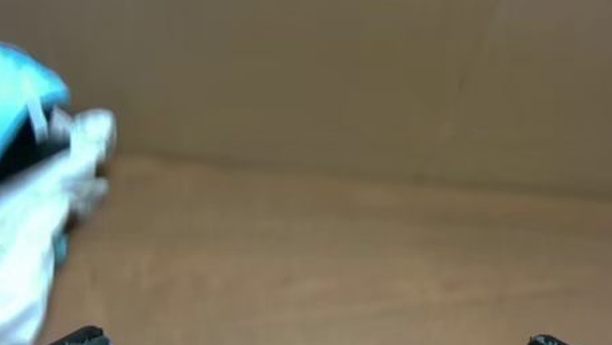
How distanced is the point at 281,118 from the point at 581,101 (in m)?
0.47

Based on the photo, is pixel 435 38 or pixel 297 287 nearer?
pixel 297 287

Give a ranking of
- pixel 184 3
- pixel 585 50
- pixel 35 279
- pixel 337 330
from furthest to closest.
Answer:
pixel 585 50
pixel 184 3
pixel 337 330
pixel 35 279

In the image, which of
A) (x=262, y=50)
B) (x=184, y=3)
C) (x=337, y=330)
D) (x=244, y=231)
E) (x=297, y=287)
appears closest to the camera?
(x=337, y=330)

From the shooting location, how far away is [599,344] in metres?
0.42

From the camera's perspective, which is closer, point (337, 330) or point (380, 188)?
point (337, 330)

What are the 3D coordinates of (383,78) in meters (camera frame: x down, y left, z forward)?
(-0.129, -0.107, 0.606)

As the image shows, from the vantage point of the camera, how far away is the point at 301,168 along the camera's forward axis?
2.170 feet

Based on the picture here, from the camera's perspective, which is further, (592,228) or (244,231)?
(592,228)

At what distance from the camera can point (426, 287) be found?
0.46 meters

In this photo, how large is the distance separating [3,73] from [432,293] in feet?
1.44

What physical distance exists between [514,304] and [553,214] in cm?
30.4

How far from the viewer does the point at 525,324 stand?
16.83 inches

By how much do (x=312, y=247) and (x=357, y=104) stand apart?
236 mm

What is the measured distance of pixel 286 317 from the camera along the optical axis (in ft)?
1.25

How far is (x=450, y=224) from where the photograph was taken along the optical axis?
59.5 cm

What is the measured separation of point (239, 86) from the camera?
1.914 ft

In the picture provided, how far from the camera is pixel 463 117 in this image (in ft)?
2.16

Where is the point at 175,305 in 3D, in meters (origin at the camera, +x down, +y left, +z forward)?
(0.114, 0.112, 0.371)

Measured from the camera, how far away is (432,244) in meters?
0.54

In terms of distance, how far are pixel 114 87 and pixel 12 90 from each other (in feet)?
0.70

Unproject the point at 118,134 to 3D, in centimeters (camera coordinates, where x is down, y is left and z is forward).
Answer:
(-5.0, 25.1, 59.6)

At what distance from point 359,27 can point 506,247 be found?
1.136 ft
